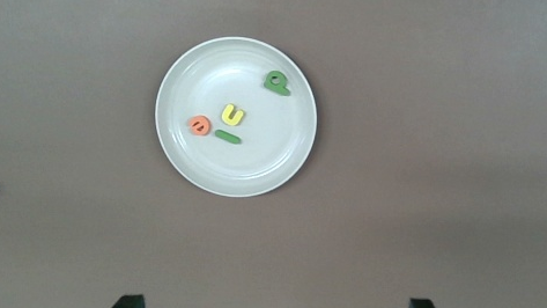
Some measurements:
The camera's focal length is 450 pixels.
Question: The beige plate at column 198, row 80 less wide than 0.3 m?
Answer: yes

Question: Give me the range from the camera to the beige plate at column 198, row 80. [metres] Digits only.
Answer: 0.562

